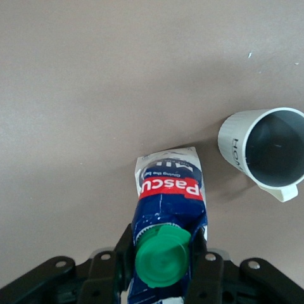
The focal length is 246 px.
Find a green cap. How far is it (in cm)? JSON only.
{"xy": [161, 256], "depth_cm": 12.6}
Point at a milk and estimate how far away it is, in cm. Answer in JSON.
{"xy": [167, 184], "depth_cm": 16.4}
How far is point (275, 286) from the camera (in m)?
0.095
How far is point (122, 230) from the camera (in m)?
0.337
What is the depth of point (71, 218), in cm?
32.6
